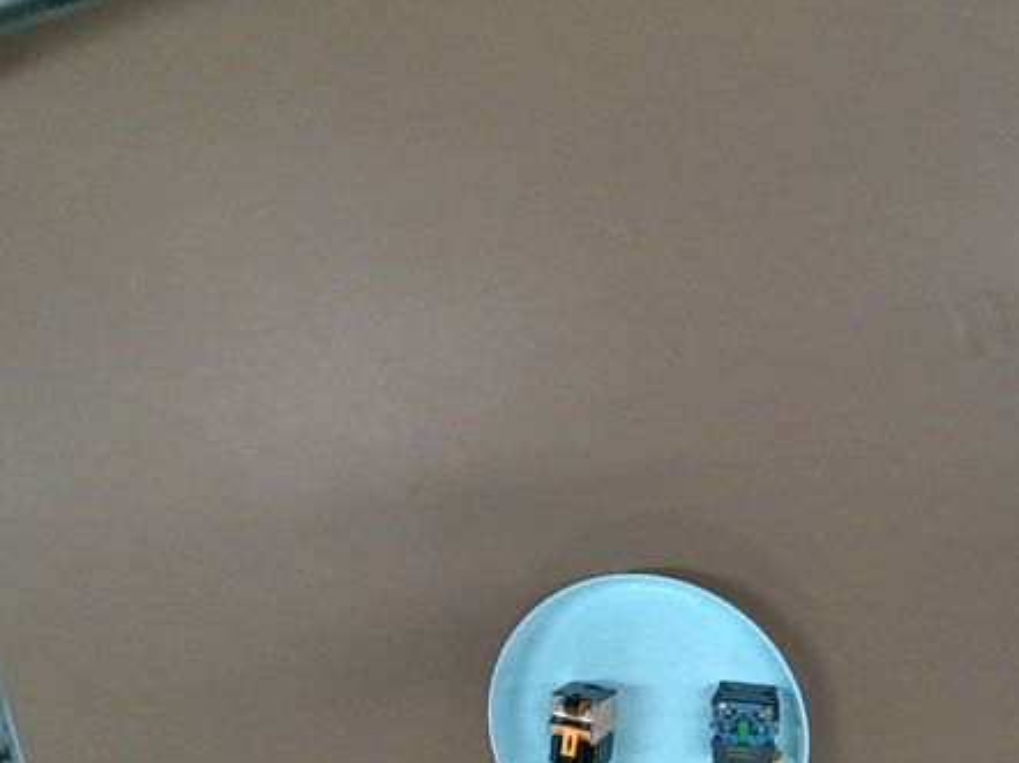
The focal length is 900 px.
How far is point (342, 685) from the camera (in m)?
0.569
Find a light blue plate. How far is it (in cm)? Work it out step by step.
Pixel: (648, 637)
Endpoints: (489, 728), (805, 728)
Size in the image = 805 - 489 = 316 px
Physical size ≈ 18.2 cm
Distance = focal length · physical size / size in the image = 900 · 18.2 / 316 = 51.8 cm
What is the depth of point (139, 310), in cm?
56.7
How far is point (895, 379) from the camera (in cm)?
45.4
